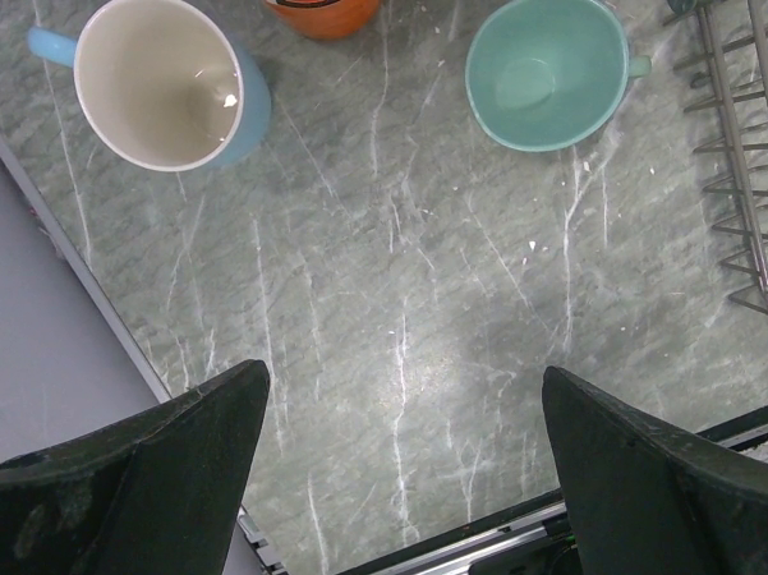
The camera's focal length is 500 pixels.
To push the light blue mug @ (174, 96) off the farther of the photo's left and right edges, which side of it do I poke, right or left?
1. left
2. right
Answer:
1
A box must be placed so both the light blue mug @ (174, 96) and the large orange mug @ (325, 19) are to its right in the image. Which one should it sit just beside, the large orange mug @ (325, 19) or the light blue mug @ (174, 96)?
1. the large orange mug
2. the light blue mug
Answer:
2
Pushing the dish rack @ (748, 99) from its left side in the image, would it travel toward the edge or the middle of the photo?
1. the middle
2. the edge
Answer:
2
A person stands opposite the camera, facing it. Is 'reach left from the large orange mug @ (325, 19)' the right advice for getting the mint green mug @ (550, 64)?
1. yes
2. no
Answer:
1
